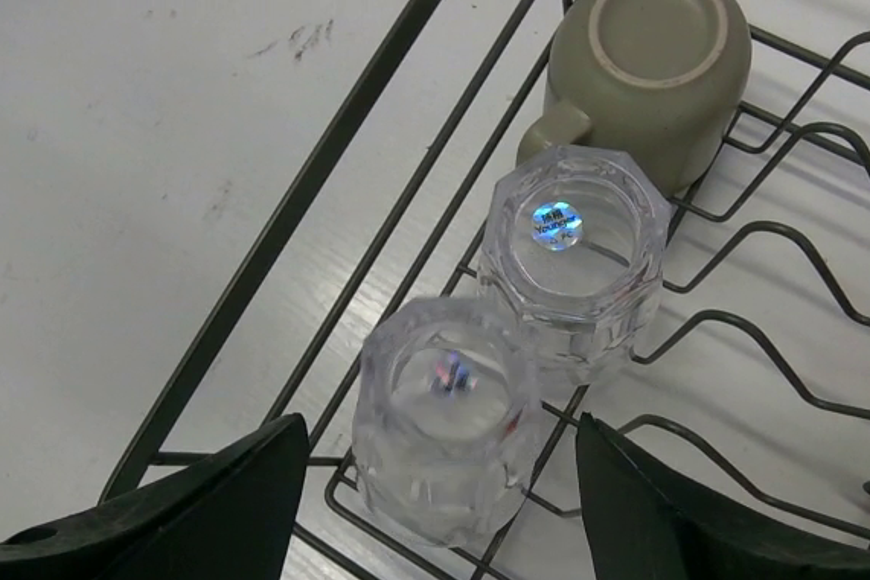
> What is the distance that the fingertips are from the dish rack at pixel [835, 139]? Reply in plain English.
It's 8.4 inches.
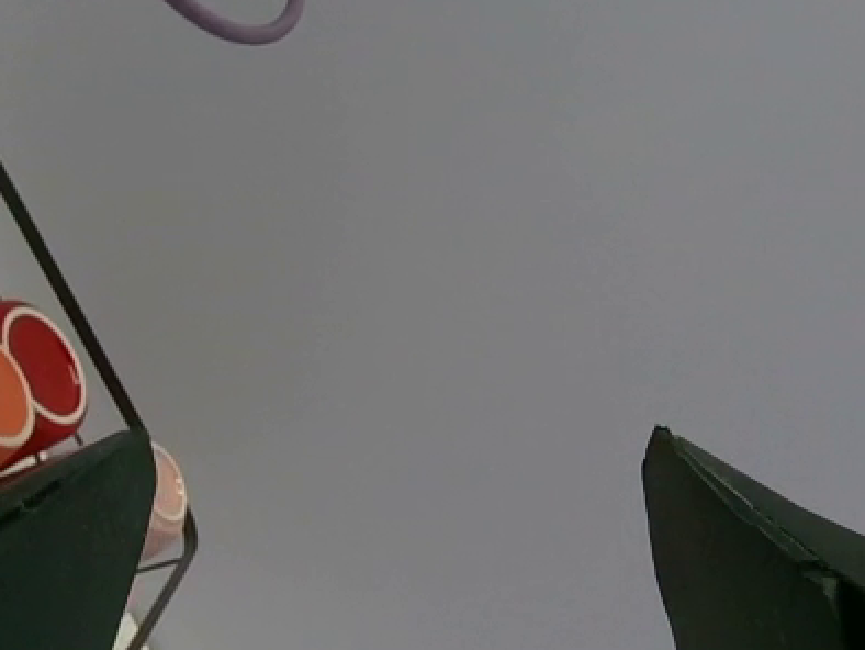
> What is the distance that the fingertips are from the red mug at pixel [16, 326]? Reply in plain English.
It's 14.9 inches.
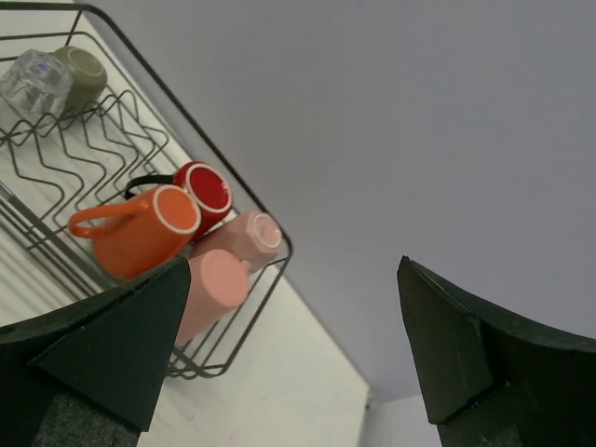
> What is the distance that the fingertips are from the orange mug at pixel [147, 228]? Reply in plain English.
It's 10.4 inches.
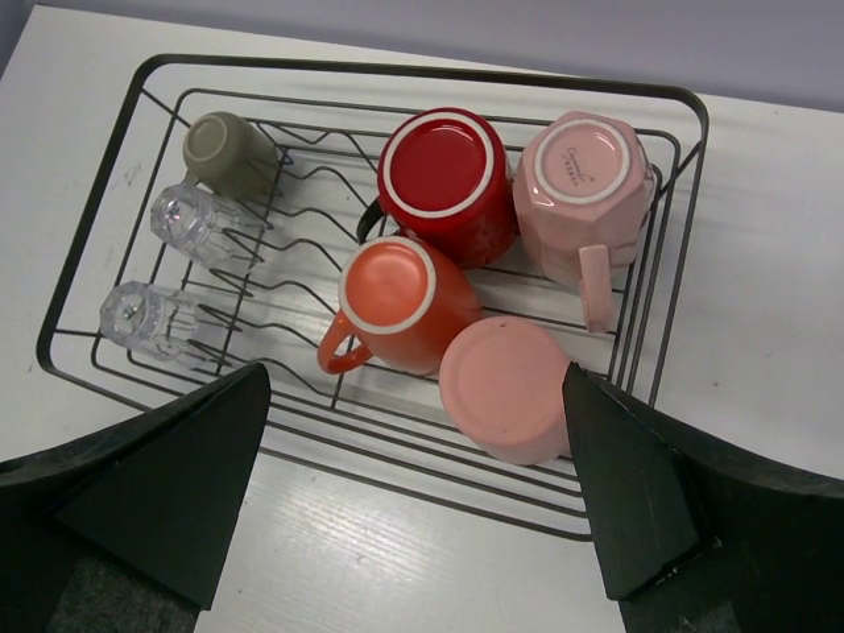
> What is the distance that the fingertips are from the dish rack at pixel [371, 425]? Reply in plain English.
It's 10.7 inches.
